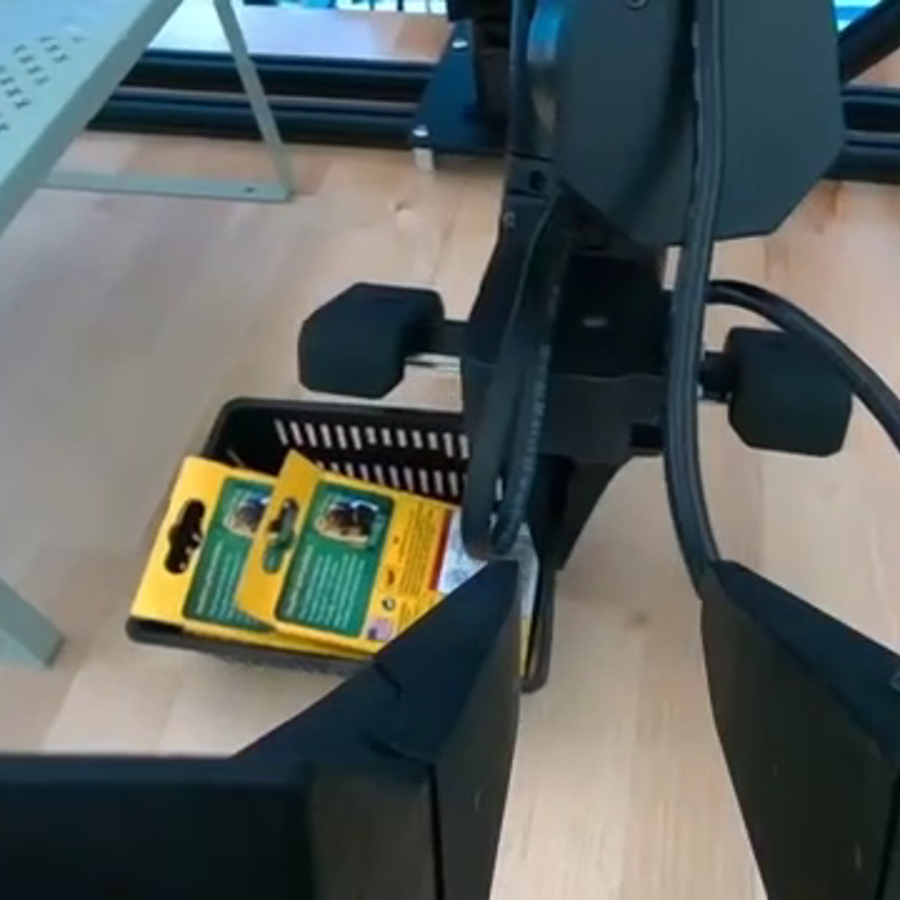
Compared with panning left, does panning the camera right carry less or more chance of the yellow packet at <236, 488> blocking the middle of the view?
less

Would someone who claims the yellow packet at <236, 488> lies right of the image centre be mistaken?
yes

